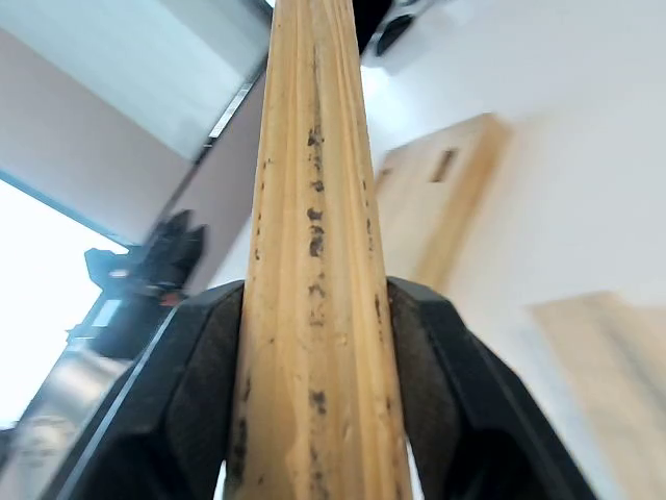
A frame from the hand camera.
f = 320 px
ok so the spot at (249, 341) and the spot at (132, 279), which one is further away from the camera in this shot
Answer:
The farther one is the spot at (132, 279).
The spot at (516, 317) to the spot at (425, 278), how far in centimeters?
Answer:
They're about 6.5cm apart.
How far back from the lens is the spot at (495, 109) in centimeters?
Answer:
30.7cm or so.
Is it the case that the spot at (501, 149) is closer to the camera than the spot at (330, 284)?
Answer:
no
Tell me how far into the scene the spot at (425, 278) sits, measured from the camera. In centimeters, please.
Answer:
That's 23.2cm.
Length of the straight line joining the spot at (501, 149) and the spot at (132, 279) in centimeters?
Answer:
Approximately 32.3cm.
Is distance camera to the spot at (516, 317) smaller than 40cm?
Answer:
yes
